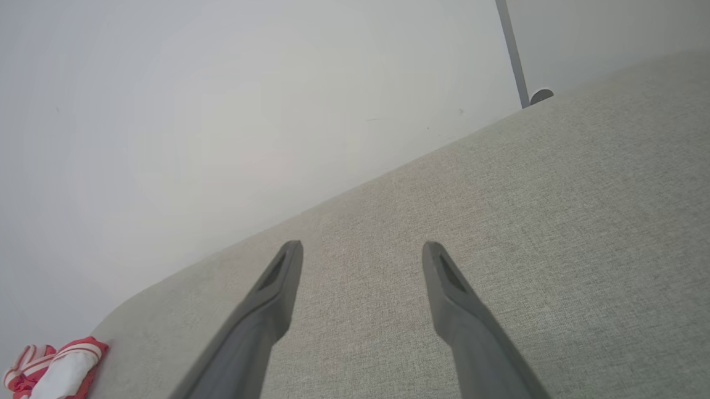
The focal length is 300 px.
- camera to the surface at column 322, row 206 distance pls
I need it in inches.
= 17.4
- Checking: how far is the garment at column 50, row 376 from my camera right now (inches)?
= 15.0
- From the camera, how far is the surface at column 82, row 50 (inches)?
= 20.6
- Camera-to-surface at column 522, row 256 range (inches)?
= 8.4
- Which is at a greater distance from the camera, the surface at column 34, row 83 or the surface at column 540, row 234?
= surface at column 34, row 83
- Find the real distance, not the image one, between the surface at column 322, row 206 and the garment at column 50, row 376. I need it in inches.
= 16.3
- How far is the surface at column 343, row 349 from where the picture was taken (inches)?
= 9.1
